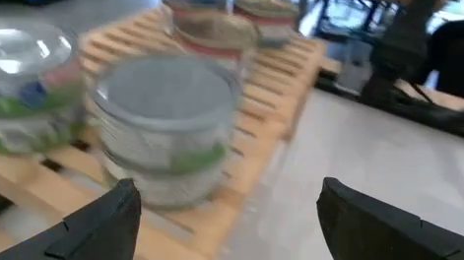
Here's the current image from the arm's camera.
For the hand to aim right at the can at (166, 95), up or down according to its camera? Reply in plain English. For the fingers to point right at the can at (166, 95), the wrist-cam view says move up.
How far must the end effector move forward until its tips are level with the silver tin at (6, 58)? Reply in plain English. The gripper's remaining advance to be level with the silver tin at (6, 58) is 99 millimeters.
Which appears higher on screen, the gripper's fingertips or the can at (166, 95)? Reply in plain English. In the photo, the can at (166, 95) appears higher than the gripper's fingertips.
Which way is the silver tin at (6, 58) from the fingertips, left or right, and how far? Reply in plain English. The side offset from the fingertips to the silver tin at (6, 58) works out to 126 millimeters to the left.
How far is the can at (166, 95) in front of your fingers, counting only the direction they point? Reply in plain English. The forward distance from the fingertips along the gripper's axis to the can at (166, 95) is 80 millimeters.
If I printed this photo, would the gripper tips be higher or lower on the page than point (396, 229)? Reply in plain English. The gripper tips are higher in the photo.
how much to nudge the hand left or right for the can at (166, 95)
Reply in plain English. The lateral offset of the can at (166, 95) from the gripper fingertips is 28 millimeters to the left.
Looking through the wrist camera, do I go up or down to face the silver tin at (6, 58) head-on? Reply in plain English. In image space, the end effector points at the silver tin at (6, 58) after moving up.
